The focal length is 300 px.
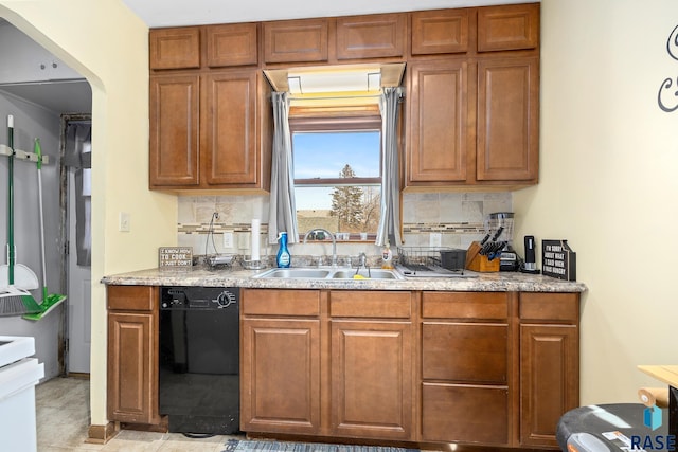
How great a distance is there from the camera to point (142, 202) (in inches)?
82.7

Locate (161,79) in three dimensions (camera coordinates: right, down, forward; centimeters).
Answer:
(-127, -104, 213)

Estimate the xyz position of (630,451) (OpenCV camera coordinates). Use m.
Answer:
(0.68, 0.53, 0.70)

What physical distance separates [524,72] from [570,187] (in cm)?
83

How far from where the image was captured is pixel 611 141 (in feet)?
4.45

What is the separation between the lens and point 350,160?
2533 mm

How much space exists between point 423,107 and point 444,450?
2064mm

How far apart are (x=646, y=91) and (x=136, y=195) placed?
2.76 metres

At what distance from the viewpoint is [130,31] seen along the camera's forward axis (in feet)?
6.53

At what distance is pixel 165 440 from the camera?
1754 mm

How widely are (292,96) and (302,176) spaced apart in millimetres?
639

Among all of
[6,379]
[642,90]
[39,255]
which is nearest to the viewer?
[6,379]

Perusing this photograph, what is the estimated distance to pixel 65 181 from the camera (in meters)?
2.59

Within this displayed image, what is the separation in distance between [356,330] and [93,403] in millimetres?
1633

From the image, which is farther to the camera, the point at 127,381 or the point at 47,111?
the point at 47,111

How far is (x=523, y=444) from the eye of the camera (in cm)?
158

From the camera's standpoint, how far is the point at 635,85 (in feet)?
4.05

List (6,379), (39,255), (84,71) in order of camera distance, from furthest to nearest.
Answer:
(39,255)
(84,71)
(6,379)

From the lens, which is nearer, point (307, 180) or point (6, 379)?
point (6, 379)

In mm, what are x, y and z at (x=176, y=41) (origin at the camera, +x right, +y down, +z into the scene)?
(-1150, -1304, 2111)

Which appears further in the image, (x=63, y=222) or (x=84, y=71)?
(x=63, y=222)

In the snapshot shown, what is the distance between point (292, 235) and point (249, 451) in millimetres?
1372

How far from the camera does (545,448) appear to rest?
5.16ft
